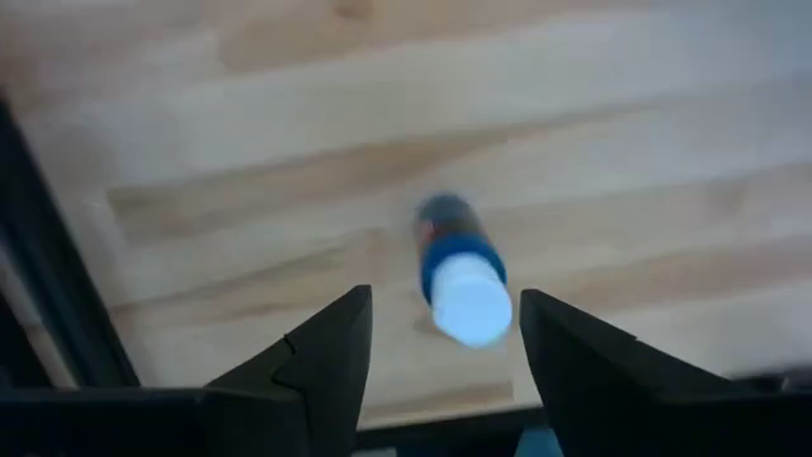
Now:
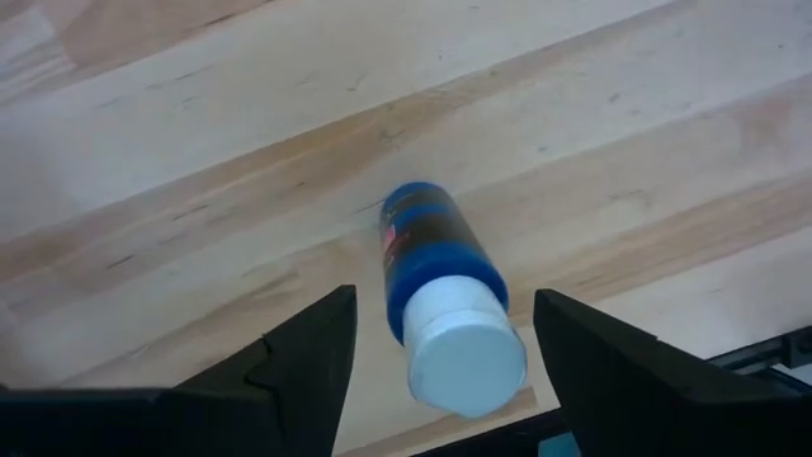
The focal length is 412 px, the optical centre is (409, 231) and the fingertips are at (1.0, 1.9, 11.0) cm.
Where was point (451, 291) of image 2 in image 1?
[467, 263]
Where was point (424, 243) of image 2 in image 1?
[450, 233]
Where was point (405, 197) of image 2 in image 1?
[438, 204]
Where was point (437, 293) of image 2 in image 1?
[457, 263]
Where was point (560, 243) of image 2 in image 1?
[551, 264]
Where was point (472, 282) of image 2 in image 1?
[482, 262]
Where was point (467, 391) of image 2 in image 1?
[468, 326]
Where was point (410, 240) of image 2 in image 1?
[439, 231]
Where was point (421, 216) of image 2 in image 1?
[451, 217]
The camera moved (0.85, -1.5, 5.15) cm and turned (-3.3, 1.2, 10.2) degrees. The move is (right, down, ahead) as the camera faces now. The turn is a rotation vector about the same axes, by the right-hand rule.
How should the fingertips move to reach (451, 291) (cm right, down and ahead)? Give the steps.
Match in image 1: (467, 263)
Lens distortion: small
With the camera's turn undone = (467, 263) rotated by (3.3, -1.2, -10.2) degrees = (461, 229)
Shift in y = 229 - 291 = -62 px
Pixels from centre = 229 - 231 = -2 px
Depth = (focal length * move down - pixels from centre * move ahead) / shift = (412 * (-1.5) - (-2) * 5.15) / (-62) = (-618 - (-10.3)) / (-62) = -607.7 / (-62) = 9.8 cm
Right of the camera = (x - centre x) * depth / focal length = (451 - 409) * 9.8 / 412 = 1.0 cm
Down from the camera = (y - centre y) * depth / focal length = (291 - 231) * 9.8 / 412 = 1.4 cm
From the fingertips = (right, down, depth) - fingertips = (1.0, 1.4, 9.8) - (1.0, 1.9, 11.0) = (0.0, -0.5, -1.2) cm
Is that point where the fingertips would close? yes
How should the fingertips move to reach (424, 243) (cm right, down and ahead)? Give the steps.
Match in image 1: (450, 233)
Lens distortion: small
With the camera's turn undone = (450, 233) rotated by (3.3, -1.2, -10.2) degrees = (439, 203)
Shift in y = 203 - 243 = -40 px
Pixels from centre = 203 - 231 = -28 px
Depth = (focal length * move down - pixels from centre * move ahead) / shift = (412 * (-1.5) - (-28) * 5.15) / (-40) = (-618 - (-144.2)) / (-40) = -473.8 / (-40) = 11.8 cm
Right of the camera = (x - centre x) * depth / focal length = (424 - 409) * 11.8 / 412 = 0.4 cm
Down from the camera = (y - centre y) * depth / focal length = (243 - 231) * 11.8 / 412 = 0.3 cm
From the fingertips = (right, down, depth) - fingertips = (0.4, 0.3, 11.8) - (1.0, 1.9, 11.0) = (-0.6, -1.6, 0.8) cm
Is that point where the fingertips would close? maybe
